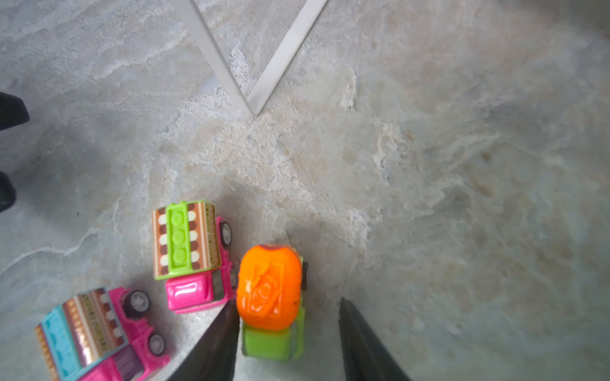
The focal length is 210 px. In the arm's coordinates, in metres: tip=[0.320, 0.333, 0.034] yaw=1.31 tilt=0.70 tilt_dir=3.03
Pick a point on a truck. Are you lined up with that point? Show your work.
Truck: at (98, 340)
Where the gripper would land if lowered straight down: (286, 312)
Gap right in the picture ≈ -0.081 m
Gap up in the picture ≈ -0.010 m
Picture right, in the arm's axes = (cos(yaw), sin(yaw)) = (cos(1.31), sin(1.31)) = (0.258, 0.966)
Picture up, in the arm's axes = (-sin(yaw), cos(yaw)) = (-0.966, 0.258)
Move = gap right × picture right + gap up × picture up = -0.081 × (0.258, 0.966) + (-0.010) × (-0.966, 0.258) = (-0.011, -0.081) m
Target = tip + move = (0.320, 0.333) + (-0.011, -0.081) = (0.309, 0.252) m
Length of the move = √((-0.011)² + (-0.081)²) = 0.082 m
Lined up (within 0.02 m)? 0.082 ≥ 0.02, so no
